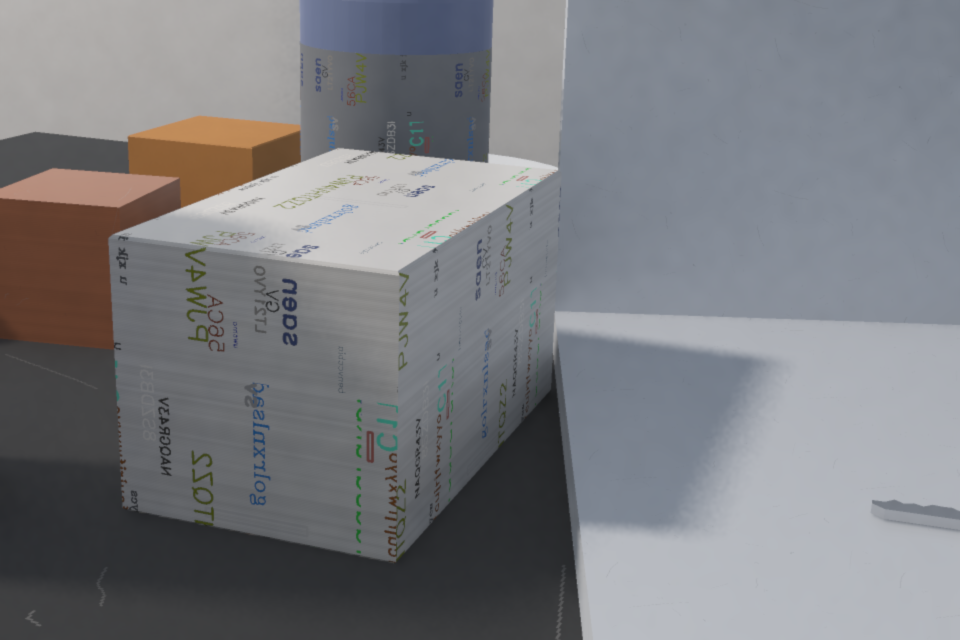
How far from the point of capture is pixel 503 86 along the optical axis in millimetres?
2714

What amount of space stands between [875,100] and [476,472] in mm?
189

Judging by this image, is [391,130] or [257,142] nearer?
[391,130]

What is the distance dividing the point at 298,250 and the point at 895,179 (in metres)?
0.232

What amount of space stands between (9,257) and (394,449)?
0.680 feet

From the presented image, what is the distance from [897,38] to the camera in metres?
0.446

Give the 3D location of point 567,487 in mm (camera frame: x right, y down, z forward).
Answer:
(23, 45, 368)

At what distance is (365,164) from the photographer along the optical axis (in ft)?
1.362

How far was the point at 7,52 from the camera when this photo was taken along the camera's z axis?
8.647ft

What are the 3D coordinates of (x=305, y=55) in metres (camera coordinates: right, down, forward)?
(-0.059, -0.090, 0.468)

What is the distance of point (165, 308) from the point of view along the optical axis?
32.6cm

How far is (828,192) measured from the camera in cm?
46.1

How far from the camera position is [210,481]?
336mm

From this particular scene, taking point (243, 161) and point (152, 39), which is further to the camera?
point (152, 39)

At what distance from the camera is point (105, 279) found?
457 mm

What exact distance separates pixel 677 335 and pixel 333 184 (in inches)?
5.24

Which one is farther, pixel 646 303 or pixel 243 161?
pixel 243 161
